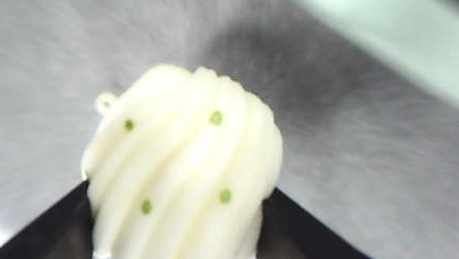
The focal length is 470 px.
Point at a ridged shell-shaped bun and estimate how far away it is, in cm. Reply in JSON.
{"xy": [183, 155], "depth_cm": 10.0}
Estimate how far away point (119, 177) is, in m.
0.10
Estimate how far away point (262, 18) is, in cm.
17.3
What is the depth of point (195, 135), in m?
0.10
